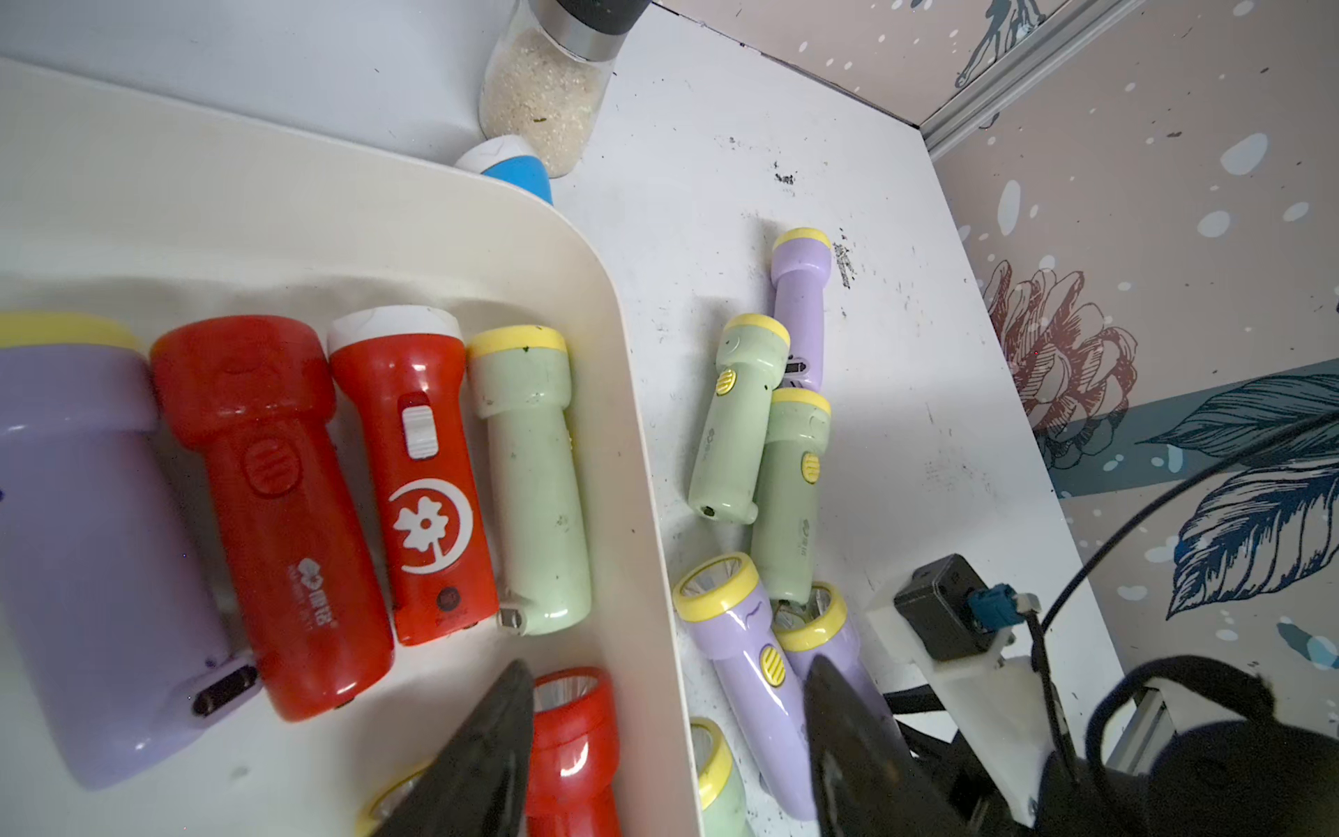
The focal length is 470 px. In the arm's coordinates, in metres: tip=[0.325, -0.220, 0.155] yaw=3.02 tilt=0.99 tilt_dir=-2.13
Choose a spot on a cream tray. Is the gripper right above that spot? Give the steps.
Cream tray: pixel (627, 408)
Spot straight below the gripper: (496, 645)
Gap right in the image ≈ 0.022 m
Gap up in the image ≈ 0.082 m
Image right, in the arm's axes = (cos(yaw), sin(yaw)) = (cos(3.02), sin(3.02)) = (-0.993, 0.121)
Image up, in the arm's axes = (-sin(yaw), cos(yaw)) = (-0.121, -0.993)
Move = gap right * image right + gap up * image up = 0.022 * (-0.993, 0.121) + 0.082 * (-0.121, -0.993) = (-0.032, -0.079) m
Goal = tip + move = (0.325, -0.220) + (-0.032, -0.079) = (0.293, -0.299) m
Length of the move = sqrt((-0.032)^2 + (-0.079)^2) = 0.085 m
Lined up (within 0.02 m)? 0.085 >= 0.02, so no
